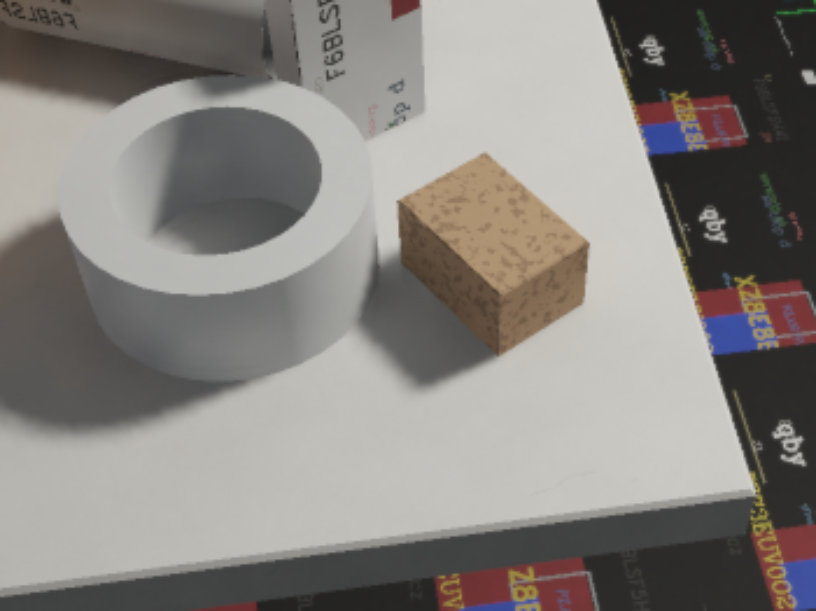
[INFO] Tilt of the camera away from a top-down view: 41°
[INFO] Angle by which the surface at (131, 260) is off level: 0°
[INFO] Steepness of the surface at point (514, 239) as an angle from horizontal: 0°
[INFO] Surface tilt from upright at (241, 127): 0°
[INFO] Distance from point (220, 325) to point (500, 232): 11 cm
